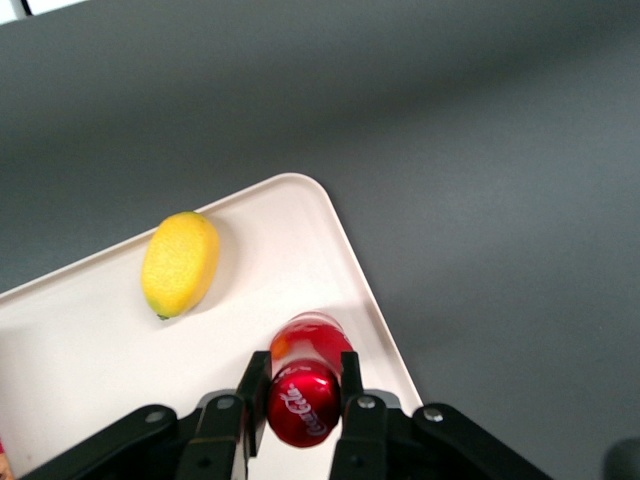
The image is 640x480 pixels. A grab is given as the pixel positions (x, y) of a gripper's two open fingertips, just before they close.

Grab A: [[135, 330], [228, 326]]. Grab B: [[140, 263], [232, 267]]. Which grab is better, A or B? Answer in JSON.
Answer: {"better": "B", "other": "slips"}

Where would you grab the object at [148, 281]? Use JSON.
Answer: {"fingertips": [[133, 251], [239, 276]]}

